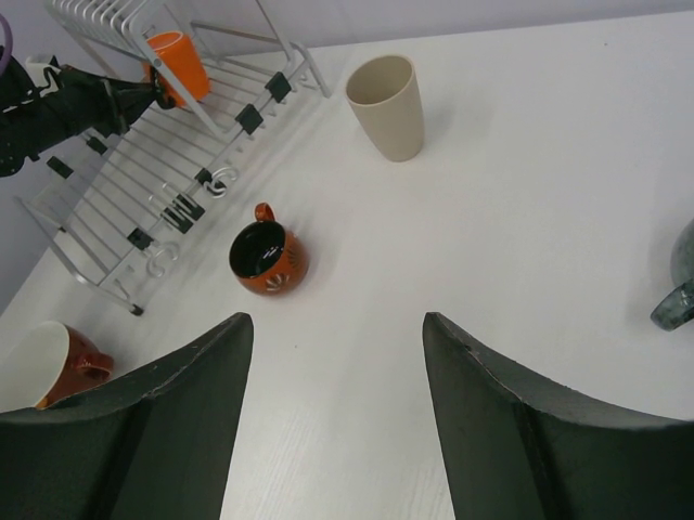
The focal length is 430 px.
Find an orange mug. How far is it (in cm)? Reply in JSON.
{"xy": [273, 270], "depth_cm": 44.4}
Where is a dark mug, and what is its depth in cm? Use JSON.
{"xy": [673, 311], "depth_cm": 28.3}
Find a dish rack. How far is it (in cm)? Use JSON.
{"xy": [116, 210], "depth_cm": 69.9}
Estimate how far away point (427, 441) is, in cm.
36.3
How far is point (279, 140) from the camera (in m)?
0.634
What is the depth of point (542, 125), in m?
0.476
